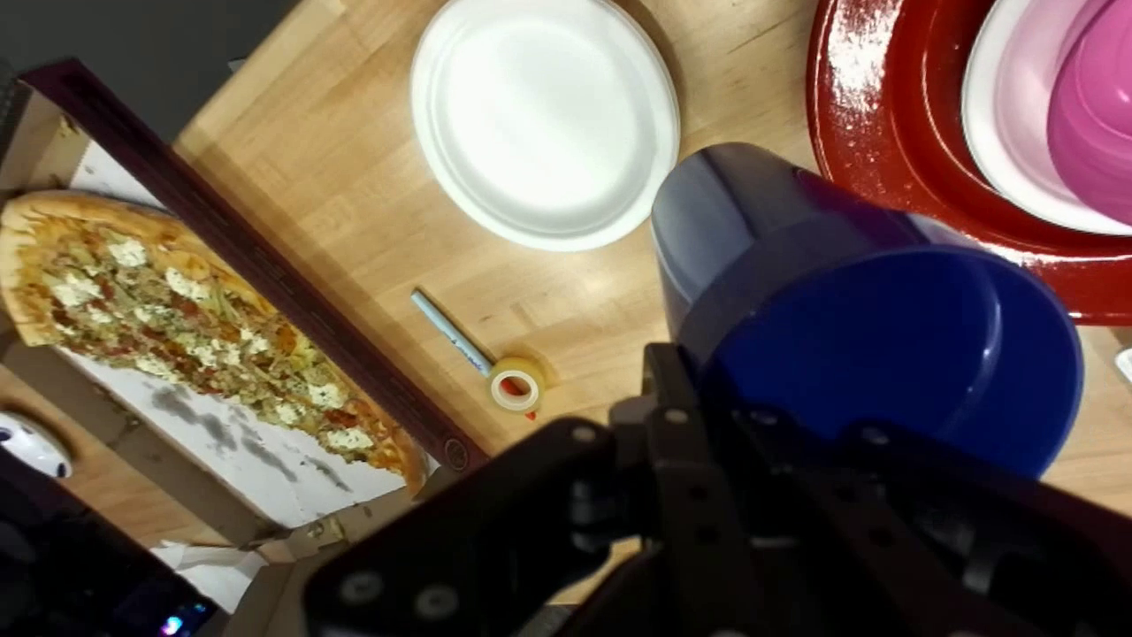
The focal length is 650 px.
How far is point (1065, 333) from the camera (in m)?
0.151
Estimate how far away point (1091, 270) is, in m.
0.306
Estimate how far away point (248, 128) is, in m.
0.450
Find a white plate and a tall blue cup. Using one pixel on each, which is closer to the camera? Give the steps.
White plate: pixel (544, 94), depth ≈ 35.2 cm
Tall blue cup: pixel (851, 319), depth ≈ 19.8 cm
Depths: 19.8 < 35.2
Closer to the camera: tall blue cup
